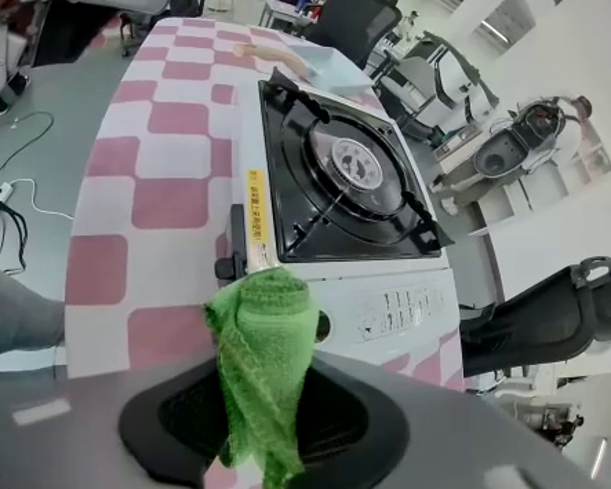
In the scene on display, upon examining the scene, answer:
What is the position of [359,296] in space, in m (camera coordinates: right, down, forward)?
(0.043, 0.041, 0.162)

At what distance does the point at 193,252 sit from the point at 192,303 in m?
0.052

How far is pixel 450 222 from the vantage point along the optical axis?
2.068 m

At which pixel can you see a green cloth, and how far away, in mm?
(261,332), 71 mm

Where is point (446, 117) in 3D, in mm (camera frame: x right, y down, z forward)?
(1689, -1462, 2046)

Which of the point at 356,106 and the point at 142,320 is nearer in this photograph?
the point at 142,320

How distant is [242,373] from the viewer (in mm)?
68

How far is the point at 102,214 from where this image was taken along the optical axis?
153 millimetres

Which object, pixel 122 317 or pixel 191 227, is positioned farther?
pixel 191 227

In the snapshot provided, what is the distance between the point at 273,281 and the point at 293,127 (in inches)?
6.74

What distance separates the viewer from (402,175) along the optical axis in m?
0.246

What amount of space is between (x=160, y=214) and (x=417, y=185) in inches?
12.43

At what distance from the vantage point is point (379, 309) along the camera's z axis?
166 millimetres

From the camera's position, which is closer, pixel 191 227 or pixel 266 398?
pixel 266 398

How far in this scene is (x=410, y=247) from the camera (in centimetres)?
21.5

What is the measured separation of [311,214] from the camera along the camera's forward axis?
16.7cm

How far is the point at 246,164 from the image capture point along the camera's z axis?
15.5 centimetres

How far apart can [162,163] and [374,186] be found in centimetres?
24.3
